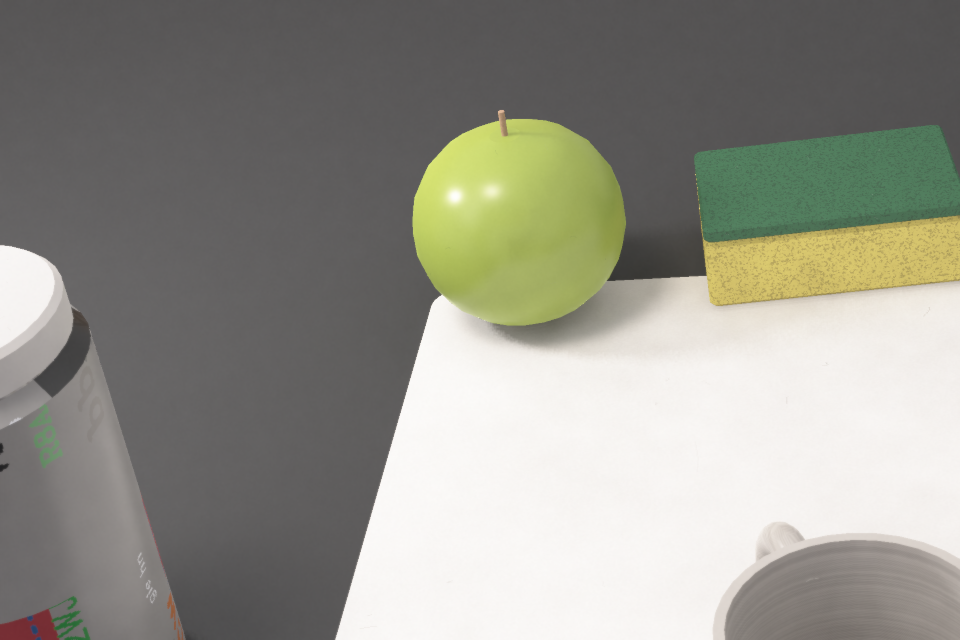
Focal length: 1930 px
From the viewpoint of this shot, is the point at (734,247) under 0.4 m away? nope
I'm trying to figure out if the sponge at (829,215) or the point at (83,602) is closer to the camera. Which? the point at (83,602)
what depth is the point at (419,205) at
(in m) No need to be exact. approx. 0.75 m
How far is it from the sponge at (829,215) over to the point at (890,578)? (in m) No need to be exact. approx. 0.25 m
